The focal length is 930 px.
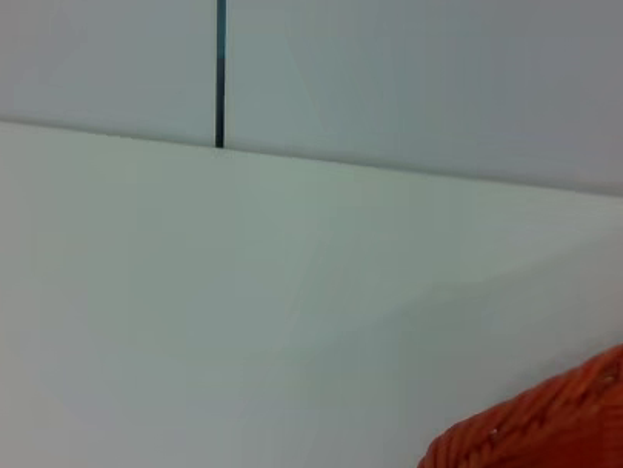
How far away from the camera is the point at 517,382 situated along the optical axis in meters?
0.406

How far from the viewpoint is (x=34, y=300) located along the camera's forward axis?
16.06 inches

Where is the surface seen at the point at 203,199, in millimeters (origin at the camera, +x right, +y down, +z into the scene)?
(-53, -17, 458)

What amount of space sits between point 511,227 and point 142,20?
20.4 cm

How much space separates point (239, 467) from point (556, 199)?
8.67 inches

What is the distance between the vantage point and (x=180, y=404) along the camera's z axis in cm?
38.2

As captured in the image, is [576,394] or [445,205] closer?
[576,394]

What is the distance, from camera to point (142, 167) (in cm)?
46.9

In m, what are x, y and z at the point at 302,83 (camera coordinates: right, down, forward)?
(-0.004, -0.074, 0.456)

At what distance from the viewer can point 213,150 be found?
18.99 inches

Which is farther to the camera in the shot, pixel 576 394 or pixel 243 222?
pixel 243 222

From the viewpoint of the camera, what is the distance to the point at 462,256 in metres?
0.451

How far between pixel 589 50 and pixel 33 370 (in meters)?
0.284

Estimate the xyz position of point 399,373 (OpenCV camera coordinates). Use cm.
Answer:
(3.7, 5.9, 40.4)

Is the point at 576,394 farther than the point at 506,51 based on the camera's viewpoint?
No

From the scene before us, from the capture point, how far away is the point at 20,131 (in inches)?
18.78

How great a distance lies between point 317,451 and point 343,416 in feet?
0.064

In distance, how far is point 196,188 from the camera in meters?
0.463

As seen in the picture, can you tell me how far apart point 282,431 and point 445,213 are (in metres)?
0.149

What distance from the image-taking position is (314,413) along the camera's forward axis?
0.386m

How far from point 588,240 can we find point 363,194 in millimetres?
111
